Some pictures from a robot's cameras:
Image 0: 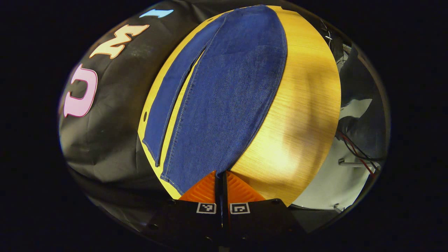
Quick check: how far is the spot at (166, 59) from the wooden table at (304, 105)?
Roughly 84.5cm.
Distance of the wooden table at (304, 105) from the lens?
Looks like 10.0cm.
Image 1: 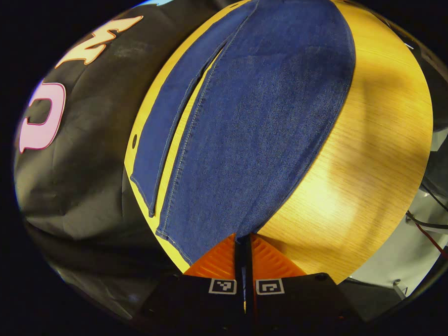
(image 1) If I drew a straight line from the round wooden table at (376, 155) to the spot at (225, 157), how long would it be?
Estimated: 14.8cm.
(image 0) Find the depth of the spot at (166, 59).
I'd estimate 56.6cm.
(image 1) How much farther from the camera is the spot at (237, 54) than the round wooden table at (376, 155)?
Estimated 11.4cm.
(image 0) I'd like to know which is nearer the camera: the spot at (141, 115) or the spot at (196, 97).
The spot at (196, 97).
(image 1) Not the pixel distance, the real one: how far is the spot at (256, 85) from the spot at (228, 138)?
That's roughly 7.9cm.
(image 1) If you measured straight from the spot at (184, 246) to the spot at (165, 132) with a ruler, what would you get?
Approximately 25.0cm.
